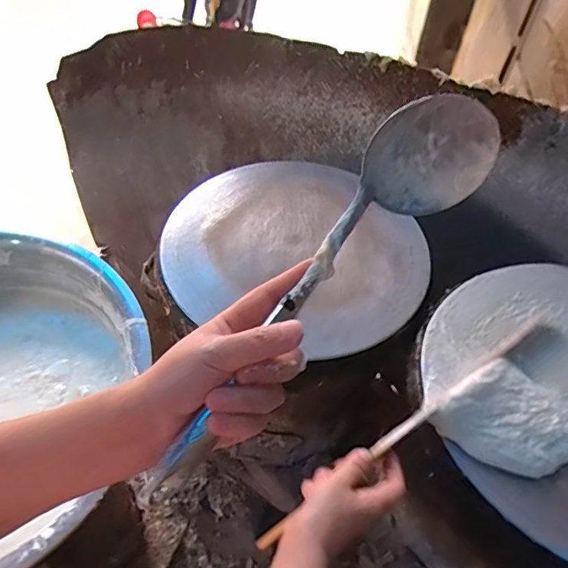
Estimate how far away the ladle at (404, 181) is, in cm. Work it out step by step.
Endpoints: (501, 129), (142, 491)
Physical size ≈ 33.9 cm
Size in the image = √((501 - 142)² + (491 - 129)²) = 510 px
Focal length ≈ 490 px
Distance from the camera = focal length × physical size / size in the image = 490 × 33.9 / 510 = 32.6 cm
